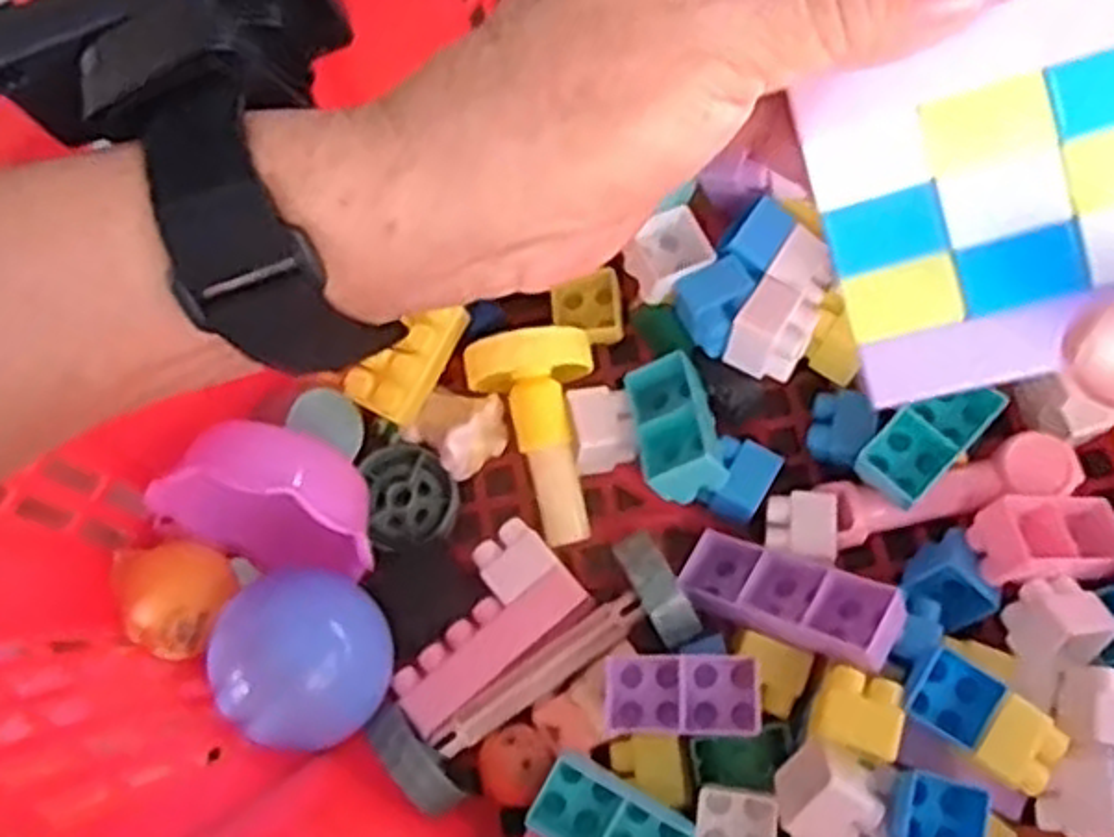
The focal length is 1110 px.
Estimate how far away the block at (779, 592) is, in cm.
36.1
